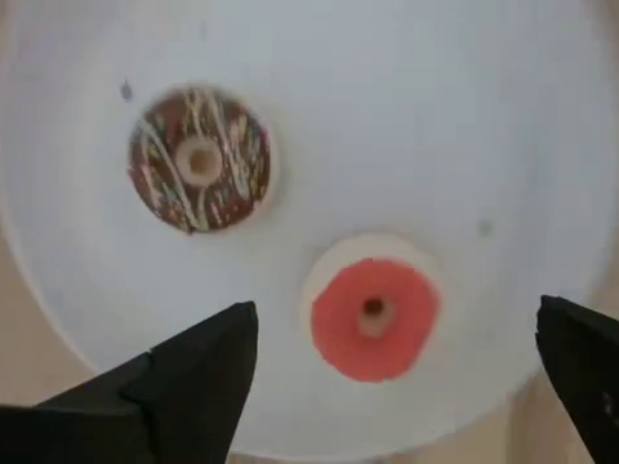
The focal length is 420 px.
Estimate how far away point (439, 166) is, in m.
0.14
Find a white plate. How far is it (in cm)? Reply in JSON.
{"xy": [481, 116], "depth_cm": 13.9}
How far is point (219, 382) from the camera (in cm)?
8.2
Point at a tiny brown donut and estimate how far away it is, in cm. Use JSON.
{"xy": [199, 157], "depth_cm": 13.0}
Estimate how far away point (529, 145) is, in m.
0.14
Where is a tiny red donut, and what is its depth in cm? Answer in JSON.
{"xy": [373, 316], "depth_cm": 13.1}
